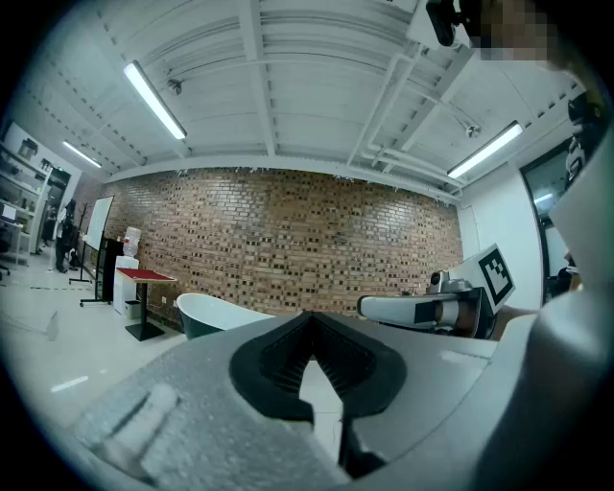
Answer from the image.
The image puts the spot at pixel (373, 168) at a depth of one hundred ninety-nine centimetres.
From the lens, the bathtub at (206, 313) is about one hundred thirty-one centimetres away.
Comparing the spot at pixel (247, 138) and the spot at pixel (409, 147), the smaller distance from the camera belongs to the spot at pixel (409, 147).
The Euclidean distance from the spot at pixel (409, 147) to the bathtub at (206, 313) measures three hundred thirteen centimetres.
